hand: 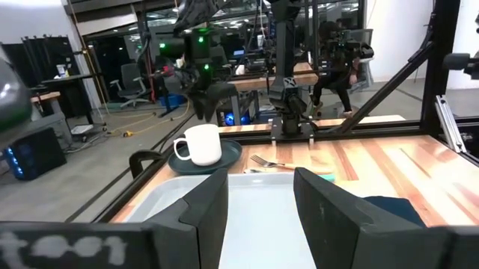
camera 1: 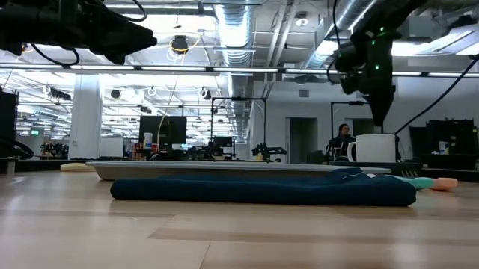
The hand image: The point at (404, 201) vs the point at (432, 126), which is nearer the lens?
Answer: the point at (404, 201)
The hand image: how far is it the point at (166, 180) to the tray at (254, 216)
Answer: 22.6 cm
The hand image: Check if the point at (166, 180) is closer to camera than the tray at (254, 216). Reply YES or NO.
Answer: NO
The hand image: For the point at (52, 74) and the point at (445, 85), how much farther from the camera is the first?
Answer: 297.9 cm
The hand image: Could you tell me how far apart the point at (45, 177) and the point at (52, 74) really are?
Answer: 178.8 cm
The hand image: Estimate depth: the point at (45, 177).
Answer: 265.3 cm
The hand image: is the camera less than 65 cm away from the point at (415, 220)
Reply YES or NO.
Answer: YES
